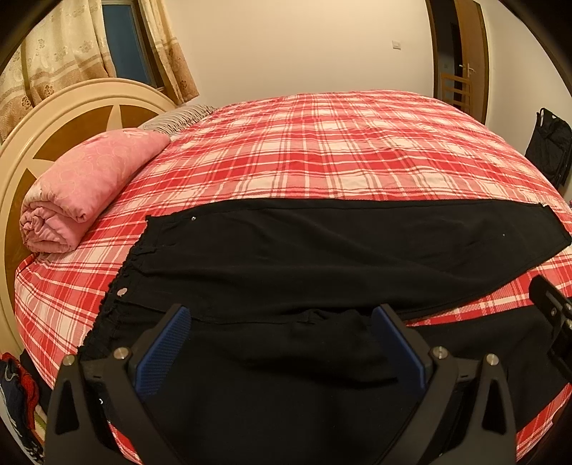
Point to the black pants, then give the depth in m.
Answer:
[322, 258], 0.246 m

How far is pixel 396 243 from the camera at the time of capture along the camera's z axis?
247mm

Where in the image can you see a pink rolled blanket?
(82, 186)

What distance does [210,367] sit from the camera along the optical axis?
17.4 cm

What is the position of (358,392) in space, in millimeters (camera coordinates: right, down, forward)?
(65, 122, 143)

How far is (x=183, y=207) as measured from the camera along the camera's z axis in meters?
0.387

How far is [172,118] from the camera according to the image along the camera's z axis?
0.905m

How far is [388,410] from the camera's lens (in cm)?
12.4

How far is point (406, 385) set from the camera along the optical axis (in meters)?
0.064

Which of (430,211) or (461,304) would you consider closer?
(461,304)

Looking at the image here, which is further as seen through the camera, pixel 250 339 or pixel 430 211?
pixel 430 211

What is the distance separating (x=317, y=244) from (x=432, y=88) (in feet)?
8.906

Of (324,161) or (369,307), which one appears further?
(324,161)

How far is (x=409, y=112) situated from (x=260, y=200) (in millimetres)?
778

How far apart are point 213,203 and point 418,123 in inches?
27.42

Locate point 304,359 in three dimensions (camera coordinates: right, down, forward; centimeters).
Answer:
(2.1, 9.9, 17.0)

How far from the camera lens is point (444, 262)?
0.211 metres

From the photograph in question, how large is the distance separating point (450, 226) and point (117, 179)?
761 millimetres

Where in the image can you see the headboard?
(54,136)

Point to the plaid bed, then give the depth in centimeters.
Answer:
[322,150], 46.3 centimeters

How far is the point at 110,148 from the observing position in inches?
18.16
